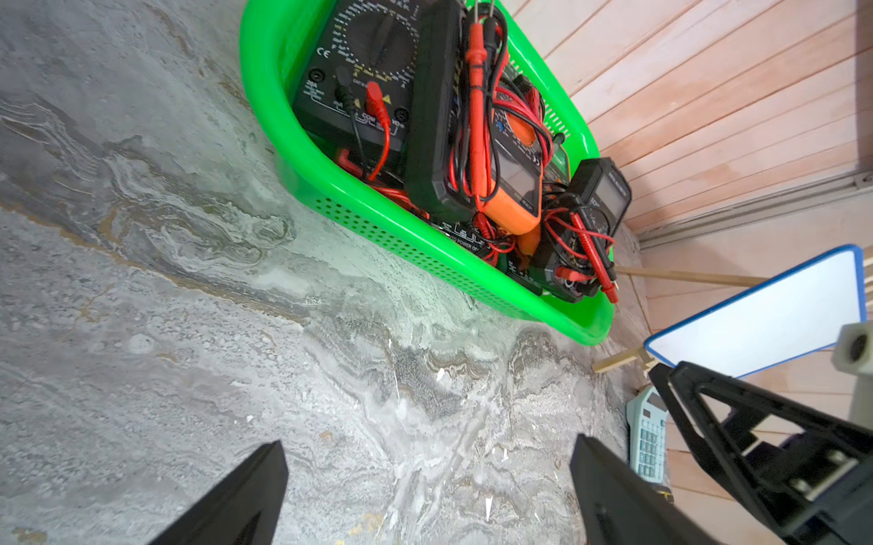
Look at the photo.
the basket at (x=283, y=25) side-to-side offset: Left: 72 mm.
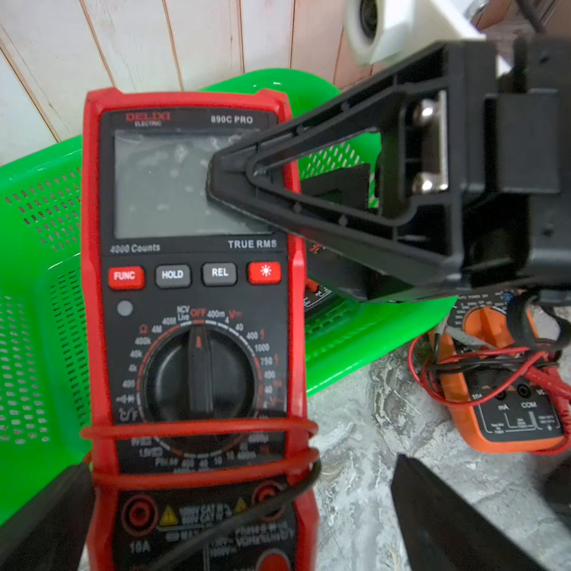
the red multimeter at (x=198, y=433) side-to-side offset: Left: 13 mm.
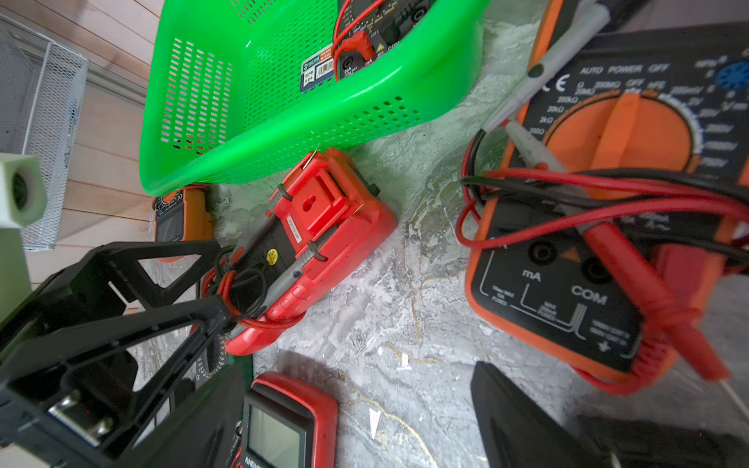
the orange multimeter at (x=183, y=220) side-to-side offset: Left: 233 mm.
